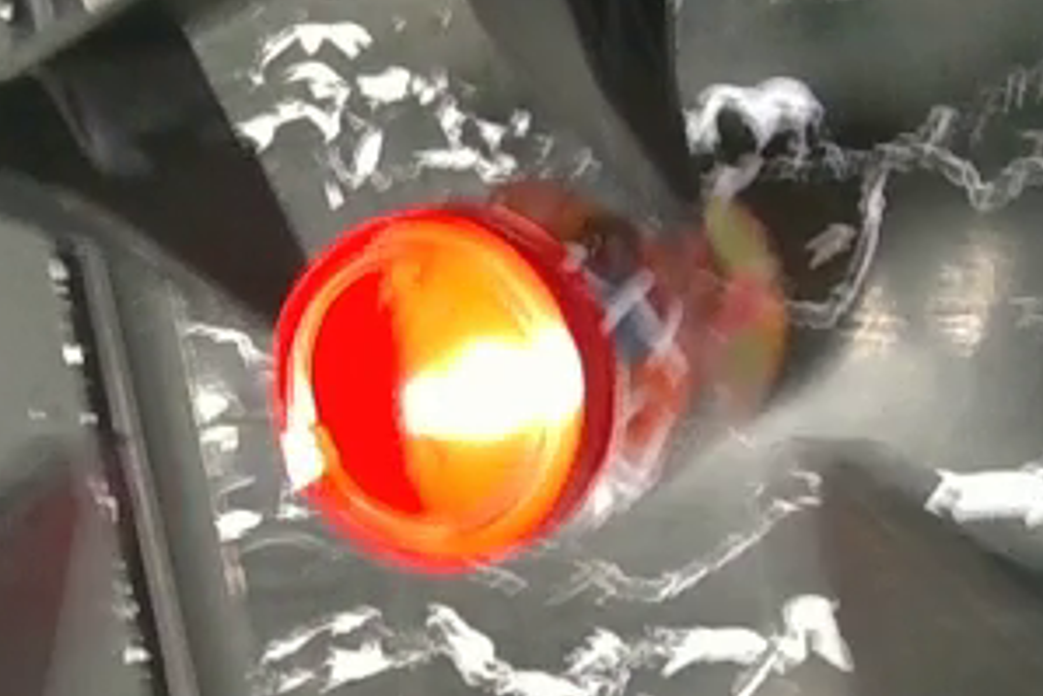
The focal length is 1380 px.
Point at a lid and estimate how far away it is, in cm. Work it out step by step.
Pixel: (442, 351)
Opposite edges: (446, 208), (446, 571)
Apparent size = 571 - 208 = 363 px
Real size ≈ 6.5 cm
Distance from the camera = focal length * real size / apparent size = 1380 * 6.5 / 363 = 24.7 cm
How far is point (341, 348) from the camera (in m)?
0.25
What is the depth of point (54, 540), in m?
0.14
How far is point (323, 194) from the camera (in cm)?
39.8
